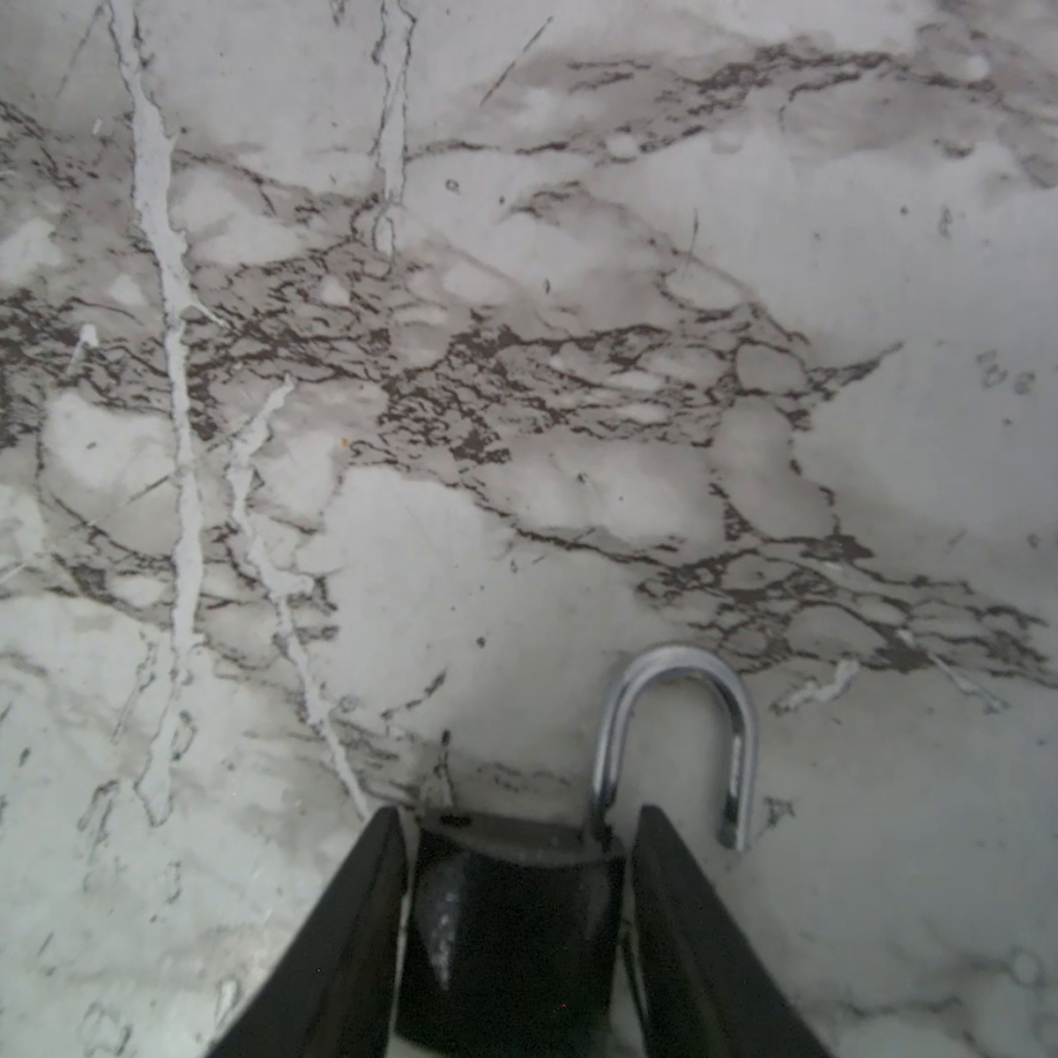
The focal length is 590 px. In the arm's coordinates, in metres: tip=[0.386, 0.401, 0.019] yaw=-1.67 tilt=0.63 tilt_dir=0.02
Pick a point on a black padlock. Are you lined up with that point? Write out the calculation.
Black padlock: at (514, 916)
Spot straight below the gripper: (515, 845)
Offset right in the picture: about 0.001 m
Offset up in the picture: about -0.007 m
Picture right, in the arm's axes = (cos(yaw), sin(yaw)) = (cos(-1.67), sin(-1.67)) = (-0.099, -0.995)
Picture up, in the arm's axes = (-sin(yaw), cos(yaw)) = (0.995, -0.099)
Move = offset right * picture right + offset up * picture up = 0.001 * (-0.099, -0.995) + (-0.007) * (0.995, -0.099) = (-0.007, 0.000) m
New position = tip + move = (0.386, 0.401) + (-0.007, 0.000) = (0.379, 0.401) m
Length of the move = sqrt((-0.007)^2 + 0.000^2) = 0.007 m
Lined up (within 0.02 m)? 0.007 < 0.02, so yes
